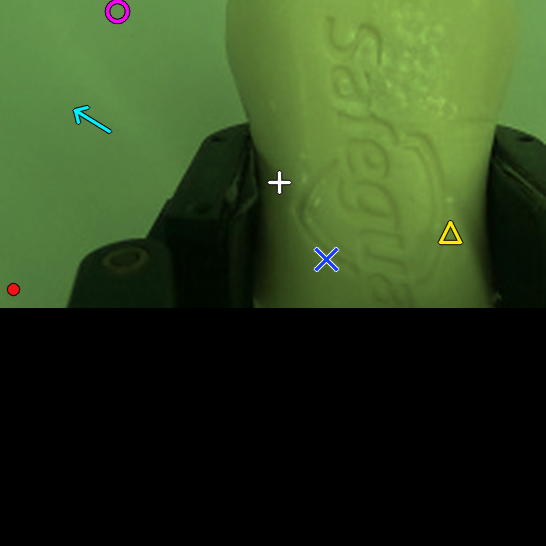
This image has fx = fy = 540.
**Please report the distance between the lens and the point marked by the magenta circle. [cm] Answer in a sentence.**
Its depth is about 20.5 centimeters.

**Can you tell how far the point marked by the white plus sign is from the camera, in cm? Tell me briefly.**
Depth: 8.5 centimeters.

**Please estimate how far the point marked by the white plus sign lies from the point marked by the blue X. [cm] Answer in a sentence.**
I get 1.4 centimeters.

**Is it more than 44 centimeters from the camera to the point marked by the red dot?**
No

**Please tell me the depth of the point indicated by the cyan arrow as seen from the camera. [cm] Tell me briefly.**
Somewhere near 20.1 centimeters.

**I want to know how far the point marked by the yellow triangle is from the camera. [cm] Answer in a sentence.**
I'd say 8.1 centimeters.

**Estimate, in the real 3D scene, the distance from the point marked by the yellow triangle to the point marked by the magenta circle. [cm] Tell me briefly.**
Roughly 16.3 centimeters.

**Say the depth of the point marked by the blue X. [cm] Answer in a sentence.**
Its depth is about 8.2 centimeters.

